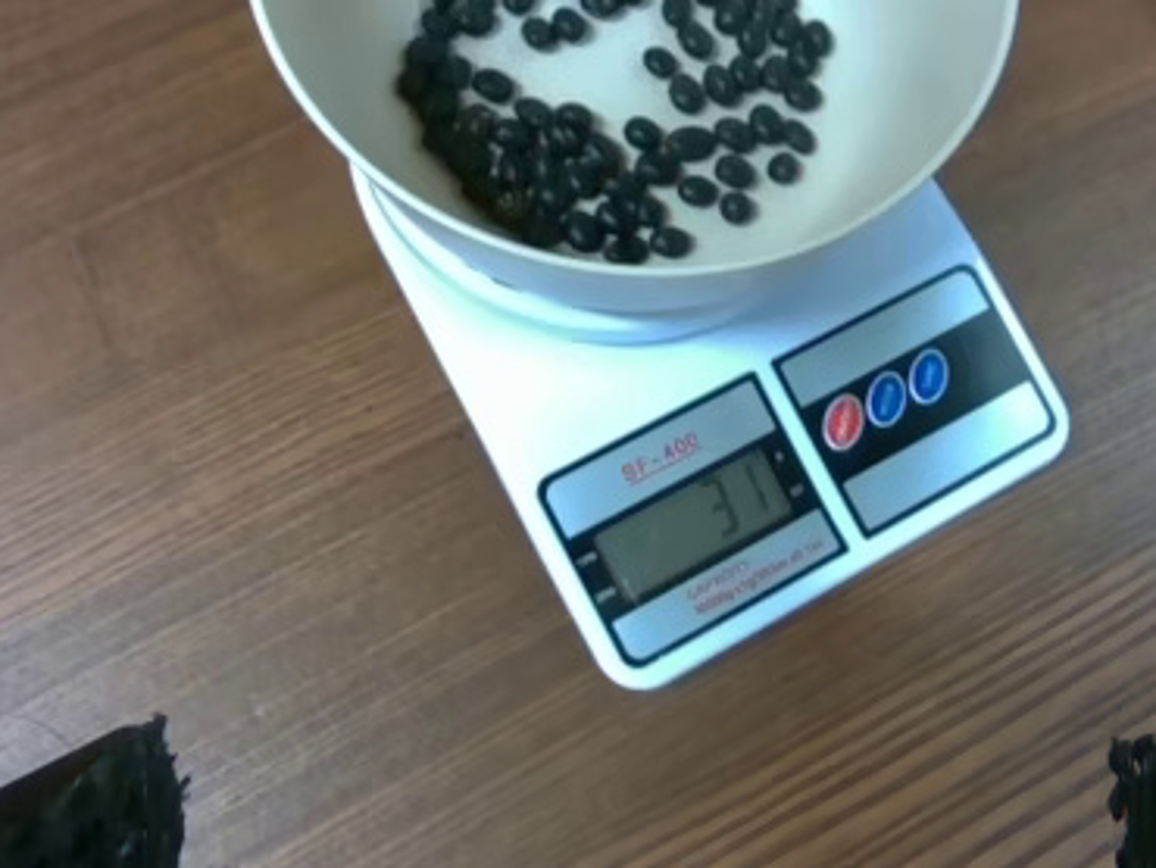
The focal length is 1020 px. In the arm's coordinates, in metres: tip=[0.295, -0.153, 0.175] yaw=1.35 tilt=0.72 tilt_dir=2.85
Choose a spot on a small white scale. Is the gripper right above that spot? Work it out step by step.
Small white scale: at (738, 444)
Spot straight below the gripper: (621, 732)
Gap right in the image ~ 0.029 m
Gap up in the image ~ 0.076 m
Image right, in the arm's axes = (cos(yaw), sin(yaw)) = (cos(1.35), sin(1.35)) = (0.219, 0.976)
Image up, in the arm's axes = (-sin(yaw), cos(yaw)) = (-0.976, 0.219)
Move = gap right * image right + gap up * image up = 0.029 * (0.219, 0.976) + 0.076 * (-0.976, 0.219) = (-0.068, 0.045) m
Target = tip + move = (0.295, -0.153) + (-0.068, 0.045) = (0.227, -0.108) m
Length of the move = sqrt((-0.068)**2 + 0.045**2) = 0.082 m
Lined up (within 0.02 m)? 0.082 >= 0.02, so no
